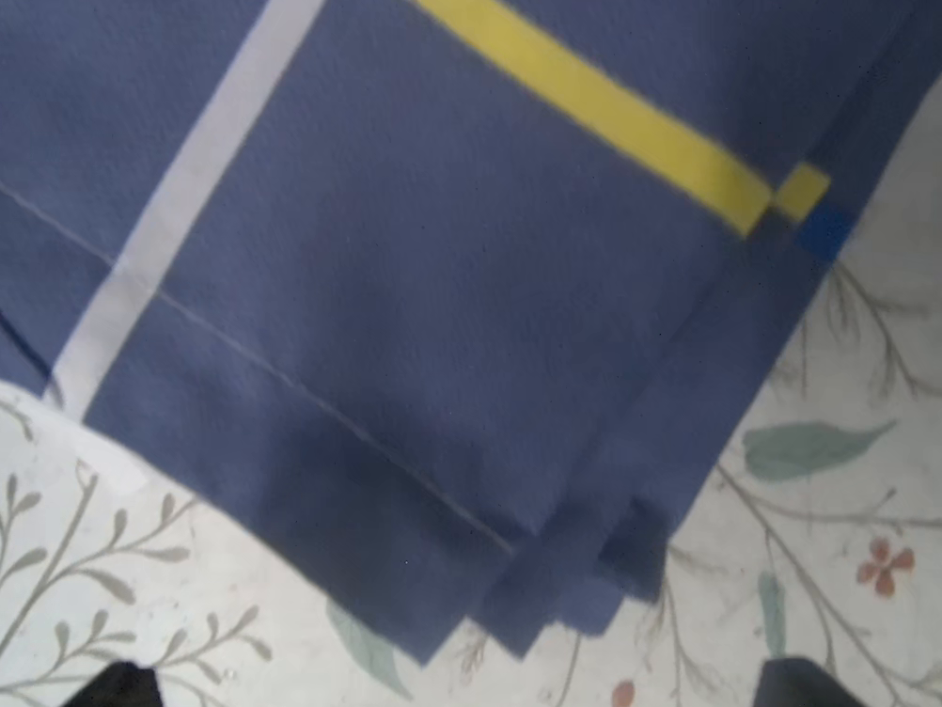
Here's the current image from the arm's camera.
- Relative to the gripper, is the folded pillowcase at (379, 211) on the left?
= Yes.
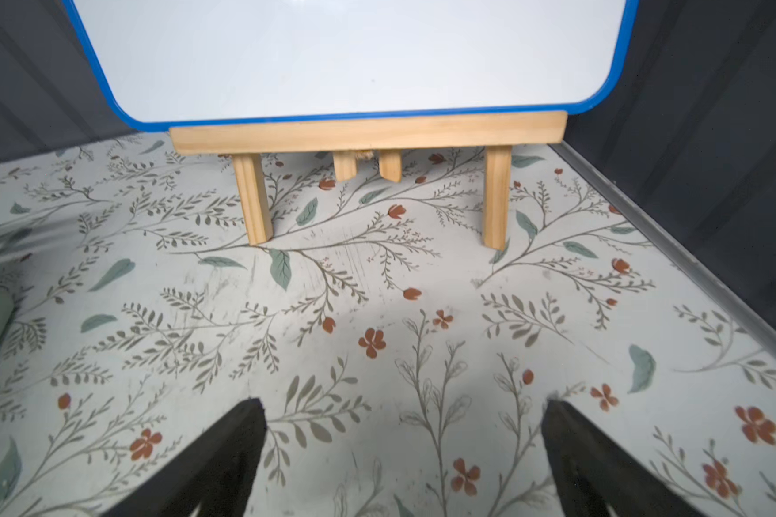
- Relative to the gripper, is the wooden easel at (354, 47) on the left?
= Yes.
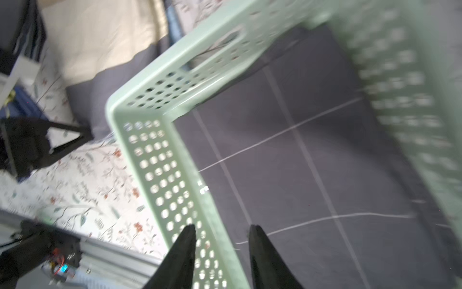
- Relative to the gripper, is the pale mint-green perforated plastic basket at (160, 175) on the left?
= Yes.
